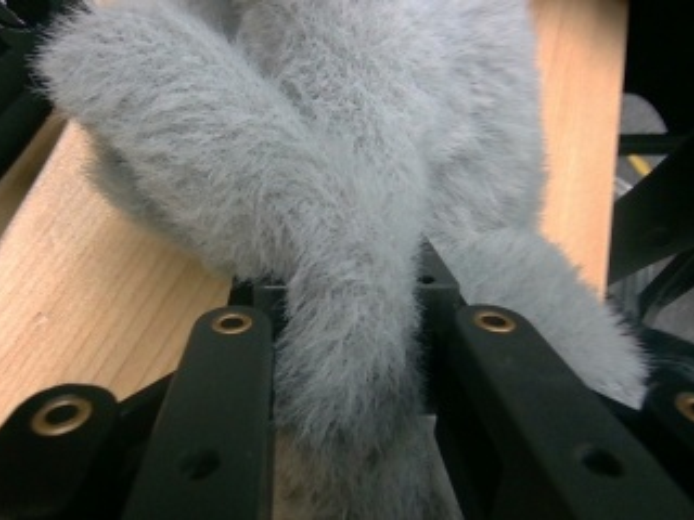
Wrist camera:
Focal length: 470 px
Is the point at (109, 276) more than 20 cm from where the picture was taken?
no
Is the point at (16, 328) more than 7 cm from where the picture was taken?
yes
Is the point at (397, 358) more than 5 cm from where the picture was taken?
yes
Is the point at (478, 204) more than 28 cm from where the picture was taken?
no
Is the point at (137, 365) more than 20 cm from where the picture was taken?
no
